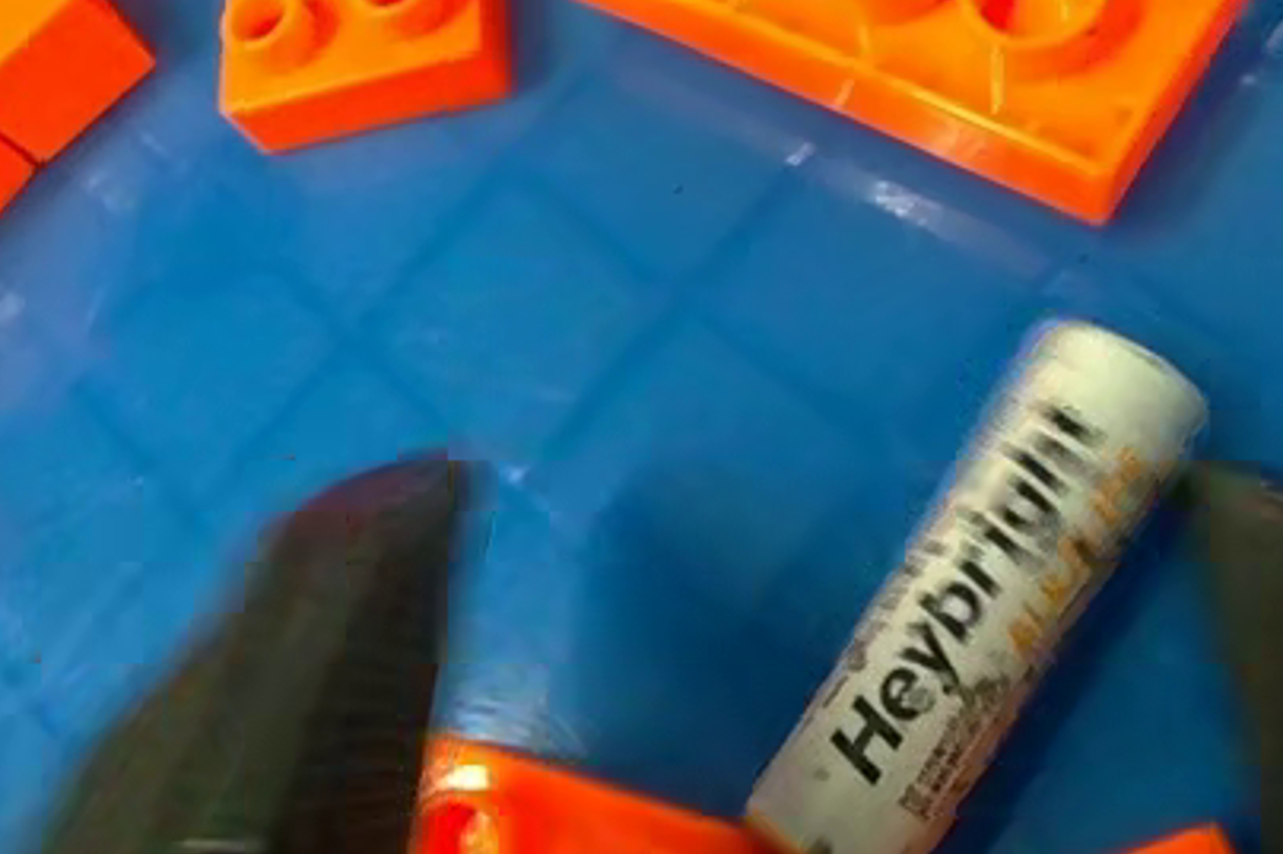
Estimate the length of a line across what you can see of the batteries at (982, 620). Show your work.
Real size ≈ 1.4 cm
Edge pixels: (897, 569), (1048, 661)
Apparent size = √((1048 − 897)² + (661 − 569)²) = 177 px
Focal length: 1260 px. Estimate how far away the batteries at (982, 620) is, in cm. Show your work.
Distance from the camera = focal length × real size ÷ apparent size = 1260 × 1.4 ÷ 177 = 10.0 cm
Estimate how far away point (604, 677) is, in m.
0.112
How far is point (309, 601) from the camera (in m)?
0.073
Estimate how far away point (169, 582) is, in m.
0.129
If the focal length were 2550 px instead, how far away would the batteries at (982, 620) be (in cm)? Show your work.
Distance from the camera = focal length × real size ÷ apparent size = 2550 × 1.4 ÷ 177 = 20.2 cm
